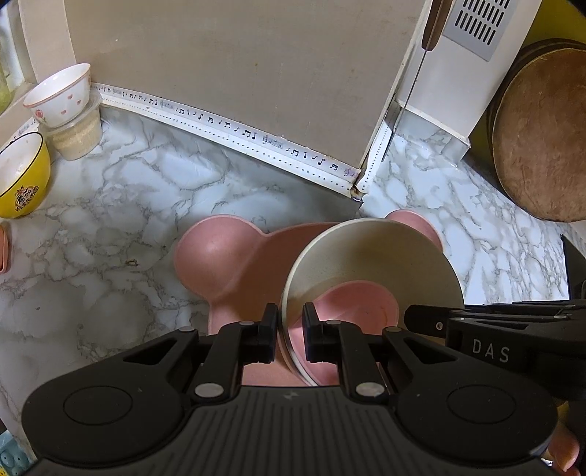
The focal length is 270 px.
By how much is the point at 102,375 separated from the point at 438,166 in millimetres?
485

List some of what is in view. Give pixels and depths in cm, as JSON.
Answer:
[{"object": "marble counter", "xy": [154, 205], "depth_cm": 28.5}, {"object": "cream bowl", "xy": [370, 256], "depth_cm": 17.3}, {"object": "small pink dish", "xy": [352, 311], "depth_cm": 16.6}]

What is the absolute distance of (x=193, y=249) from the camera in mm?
204

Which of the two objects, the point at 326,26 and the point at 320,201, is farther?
the point at 320,201

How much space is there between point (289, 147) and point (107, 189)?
9.20 inches

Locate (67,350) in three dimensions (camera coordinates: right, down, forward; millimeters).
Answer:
(-219, 106, 188)

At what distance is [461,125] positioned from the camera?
0.356m

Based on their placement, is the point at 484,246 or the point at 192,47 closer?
the point at 192,47

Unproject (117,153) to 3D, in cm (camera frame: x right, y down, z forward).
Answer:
(-24.6, -12.8, 31.9)

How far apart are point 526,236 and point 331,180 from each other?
0.407 m

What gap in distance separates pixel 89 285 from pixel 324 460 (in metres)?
0.284

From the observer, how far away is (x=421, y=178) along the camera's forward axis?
1.227 ft

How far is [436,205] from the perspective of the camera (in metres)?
0.350

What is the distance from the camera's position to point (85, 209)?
269 millimetres

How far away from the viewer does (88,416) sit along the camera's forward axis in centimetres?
4.0

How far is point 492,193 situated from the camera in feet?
1.305

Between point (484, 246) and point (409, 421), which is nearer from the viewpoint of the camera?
point (409, 421)

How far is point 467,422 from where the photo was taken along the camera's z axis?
0.041 metres
